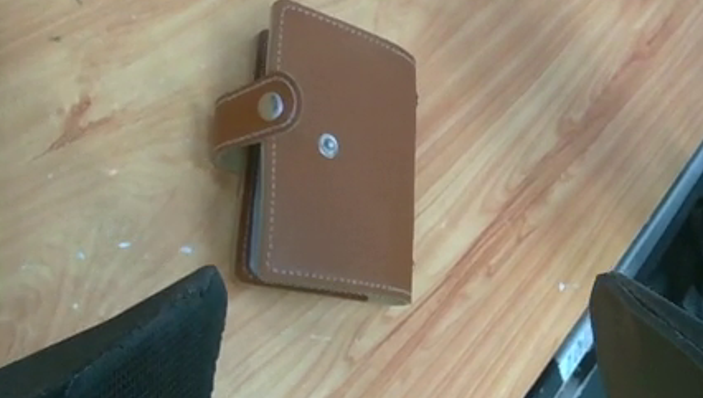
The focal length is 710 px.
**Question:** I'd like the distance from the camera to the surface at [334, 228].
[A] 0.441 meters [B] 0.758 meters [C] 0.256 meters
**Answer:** [C]

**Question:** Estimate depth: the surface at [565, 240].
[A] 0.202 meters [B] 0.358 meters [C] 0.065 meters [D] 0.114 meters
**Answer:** [B]

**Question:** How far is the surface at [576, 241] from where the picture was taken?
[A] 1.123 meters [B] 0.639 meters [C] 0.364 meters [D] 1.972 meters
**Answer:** [C]

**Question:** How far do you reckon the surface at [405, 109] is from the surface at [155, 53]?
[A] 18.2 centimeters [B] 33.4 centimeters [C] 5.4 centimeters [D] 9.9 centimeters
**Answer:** [D]

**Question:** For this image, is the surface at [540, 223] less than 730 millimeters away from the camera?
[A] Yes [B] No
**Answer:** [A]

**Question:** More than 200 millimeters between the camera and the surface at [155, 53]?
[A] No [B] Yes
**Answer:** [B]

